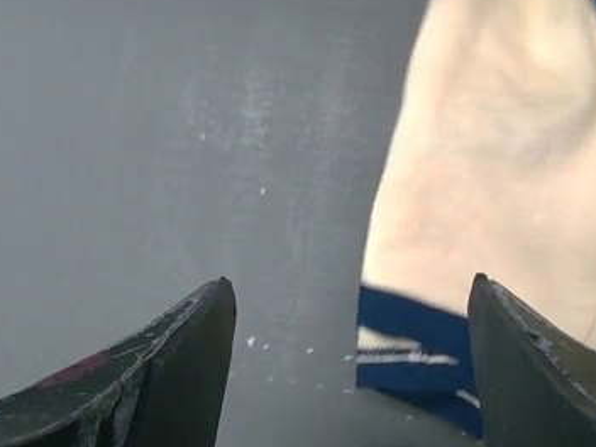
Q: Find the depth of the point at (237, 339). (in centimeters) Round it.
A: I'd estimate 25 centimetres.
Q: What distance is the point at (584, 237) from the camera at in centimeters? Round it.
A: Looks like 20 centimetres.
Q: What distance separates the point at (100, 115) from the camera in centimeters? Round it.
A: The camera is 26 centimetres from the point at (100, 115).
